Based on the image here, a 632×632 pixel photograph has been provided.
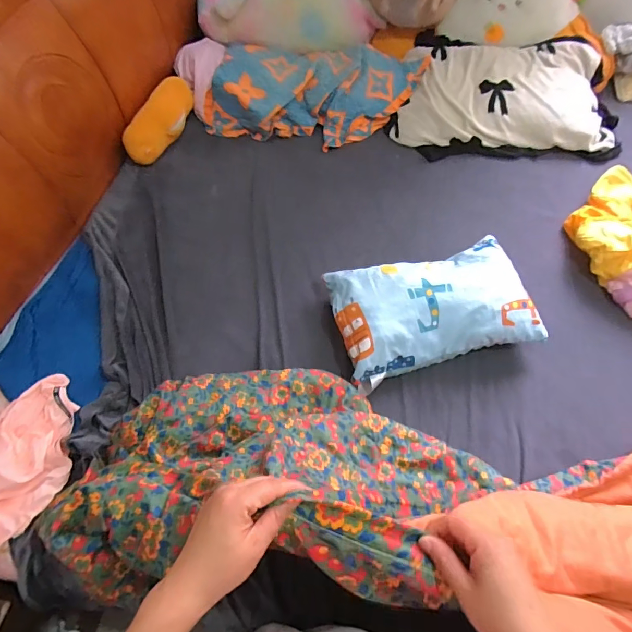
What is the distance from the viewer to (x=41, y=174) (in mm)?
923

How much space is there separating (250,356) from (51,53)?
0.821m

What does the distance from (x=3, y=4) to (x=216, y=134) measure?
1.801 feet

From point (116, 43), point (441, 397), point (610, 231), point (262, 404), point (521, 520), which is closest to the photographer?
point (521, 520)

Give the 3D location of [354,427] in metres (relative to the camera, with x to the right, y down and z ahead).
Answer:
(0.069, 0.202, 0.711)

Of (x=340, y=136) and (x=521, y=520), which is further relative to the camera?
(x=340, y=136)

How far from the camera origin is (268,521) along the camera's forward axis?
33.2cm

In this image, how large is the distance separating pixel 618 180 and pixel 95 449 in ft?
4.570

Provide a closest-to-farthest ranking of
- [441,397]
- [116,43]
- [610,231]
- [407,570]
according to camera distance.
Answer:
1. [407,570]
2. [441,397]
3. [610,231]
4. [116,43]

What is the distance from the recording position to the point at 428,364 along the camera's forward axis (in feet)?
2.708

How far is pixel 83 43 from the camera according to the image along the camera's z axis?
95.8 cm

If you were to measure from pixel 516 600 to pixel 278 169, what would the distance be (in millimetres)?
1088

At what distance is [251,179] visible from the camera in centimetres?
111.5

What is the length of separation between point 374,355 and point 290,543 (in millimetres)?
464

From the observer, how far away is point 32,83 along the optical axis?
0.866 meters

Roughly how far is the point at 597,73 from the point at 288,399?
138.5 cm

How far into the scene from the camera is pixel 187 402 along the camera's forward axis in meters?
0.711

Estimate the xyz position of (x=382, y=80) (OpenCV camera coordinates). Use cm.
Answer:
(19.9, -70.5, 117.8)

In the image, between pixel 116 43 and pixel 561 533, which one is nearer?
pixel 561 533

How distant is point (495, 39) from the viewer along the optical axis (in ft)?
4.136

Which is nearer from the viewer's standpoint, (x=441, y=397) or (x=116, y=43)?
(x=441, y=397)

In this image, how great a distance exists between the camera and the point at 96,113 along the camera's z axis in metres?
1.016

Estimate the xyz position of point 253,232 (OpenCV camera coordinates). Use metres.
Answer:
(-0.161, -0.215, 1.014)
